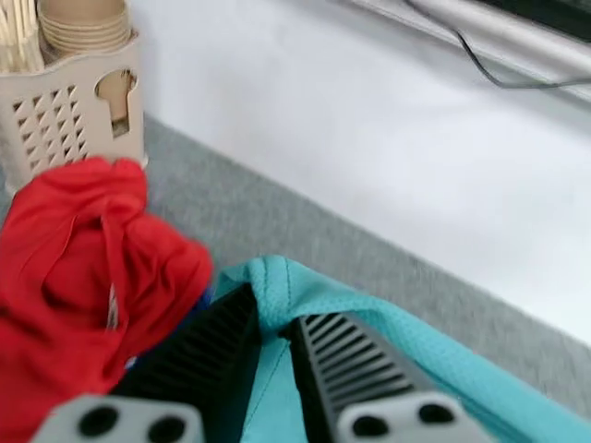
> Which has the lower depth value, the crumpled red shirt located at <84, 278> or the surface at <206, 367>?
The surface at <206, 367>, by the look of it.
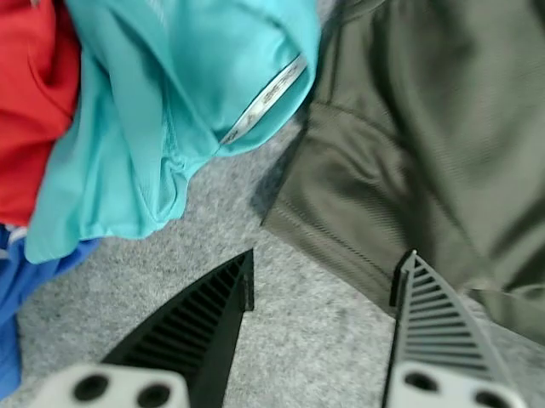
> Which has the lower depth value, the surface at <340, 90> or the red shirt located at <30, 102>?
The red shirt located at <30, 102>, by the look of it.
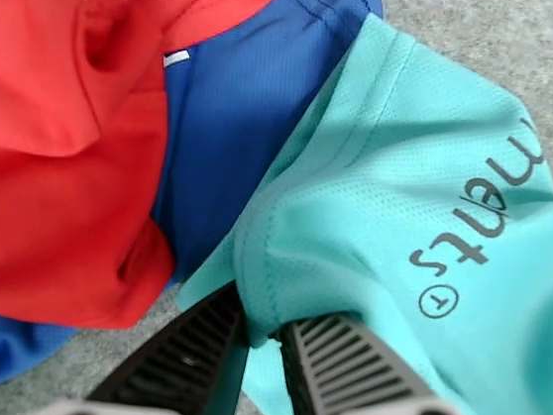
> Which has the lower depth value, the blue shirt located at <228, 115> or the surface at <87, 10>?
The surface at <87, 10>, by the look of it.
